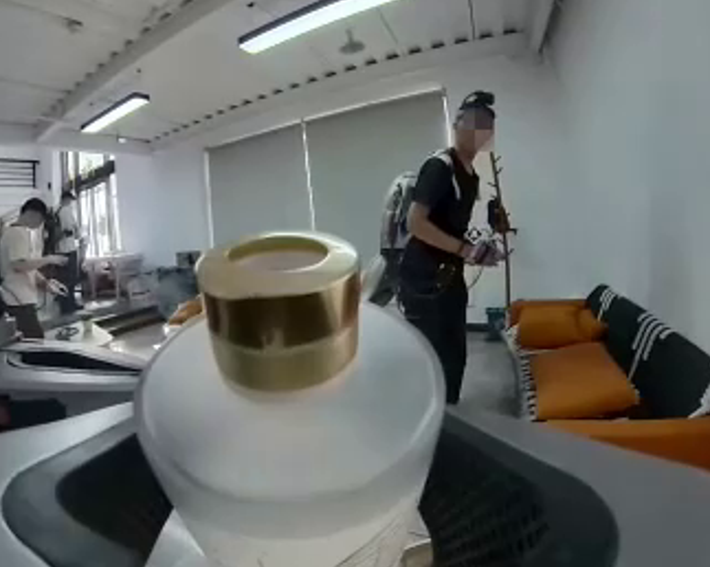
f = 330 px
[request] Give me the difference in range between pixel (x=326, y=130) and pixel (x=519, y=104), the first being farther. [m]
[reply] 0.89 m
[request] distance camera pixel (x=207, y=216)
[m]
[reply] 4.46 m
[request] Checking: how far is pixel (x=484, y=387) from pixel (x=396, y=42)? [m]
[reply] 3.08 m
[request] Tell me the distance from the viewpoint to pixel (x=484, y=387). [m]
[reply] 2.30 m
